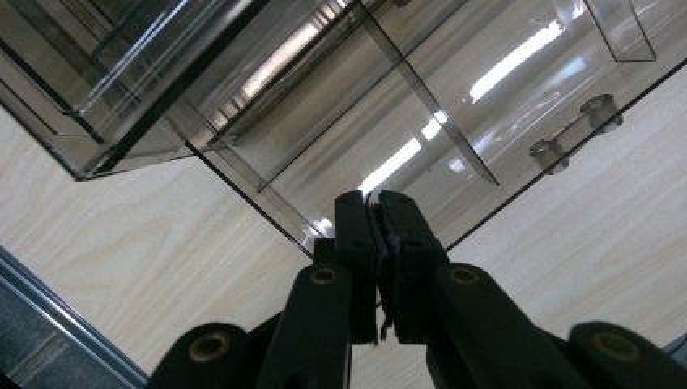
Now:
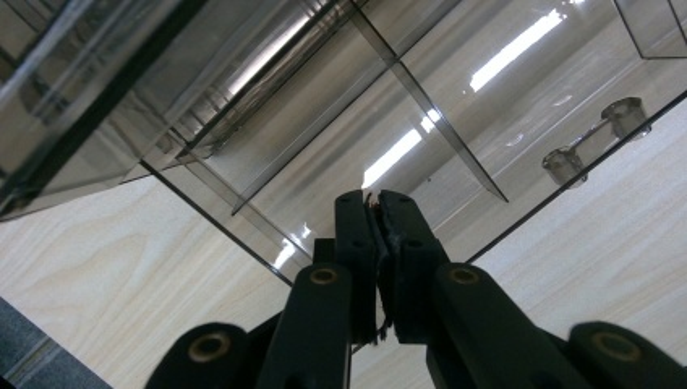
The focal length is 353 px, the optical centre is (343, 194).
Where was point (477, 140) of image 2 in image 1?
[473, 132]
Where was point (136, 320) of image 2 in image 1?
[159, 298]
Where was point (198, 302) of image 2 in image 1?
[217, 282]
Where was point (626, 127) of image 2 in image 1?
[600, 119]
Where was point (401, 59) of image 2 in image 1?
[406, 59]
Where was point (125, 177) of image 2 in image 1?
[174, 154]
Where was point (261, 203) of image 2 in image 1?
[279, 187]
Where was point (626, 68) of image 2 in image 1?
[601, 70]
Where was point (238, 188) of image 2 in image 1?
[261, 173]
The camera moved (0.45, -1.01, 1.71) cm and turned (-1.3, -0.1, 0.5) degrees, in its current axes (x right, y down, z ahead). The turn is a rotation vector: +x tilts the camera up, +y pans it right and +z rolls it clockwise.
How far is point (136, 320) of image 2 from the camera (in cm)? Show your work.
Same point in image 1: (159, 298)
Lens distortion: small
Corrected for the turn = (159, 298) rotated by (1.3, 0.1, -0.5) degrees = (162, 291)
Parallax in y = 291 − 320 = -29 px
Pixels from centre = 291 − 194 = 97 px
Depth = (focal length × move down − pixels from centre × move ahead) ÷ parallax = (353 × (-1.01) − 97 × 1.71) ÷ (-29) = (-356.53 − 165.87) ÷ (-29) = -522.4 ÷ (-29) = 18.0 cm
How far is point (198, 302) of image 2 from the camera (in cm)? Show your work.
Same point in image 1: (217, 282)
Lens distortion: small
Corrected for the turn = (217, 282) rotated by (1.3, 0.1, -0.5) degrees = (219, 275)
Parallax in y = 275 − 302 = -27 px
Pixels from centre = 275 − 194 = 81 px
Depth = (focal length × move down − pixels from centre × move ahead) ÷ parallax = (353 × (-1.01) − 81 × 1.71) ÷ (-27) = (-356.53 − 138.51) ÷ (-27) = -495.04 ÷ (-27) = 18.3 cm
